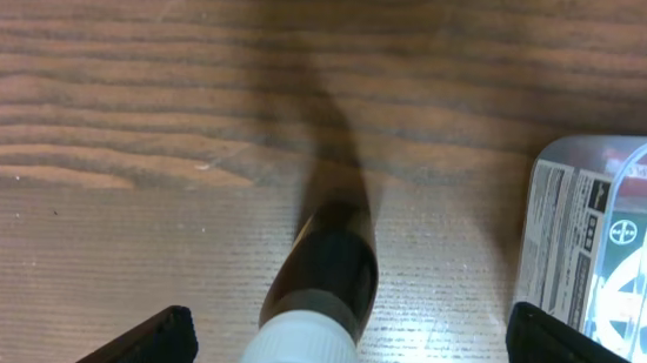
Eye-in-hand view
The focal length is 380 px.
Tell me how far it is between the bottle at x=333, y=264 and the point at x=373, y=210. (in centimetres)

Looks like 6.9 cm.

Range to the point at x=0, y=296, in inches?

Around 8.4 in.

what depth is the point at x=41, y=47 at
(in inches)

Roughly 7.4 in from the viewpoint.

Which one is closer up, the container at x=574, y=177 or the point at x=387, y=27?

That's the container at x=574, y=177.

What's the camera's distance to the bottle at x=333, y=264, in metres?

Maybe 0.121 m.

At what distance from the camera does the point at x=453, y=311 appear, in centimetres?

19.1 cm.

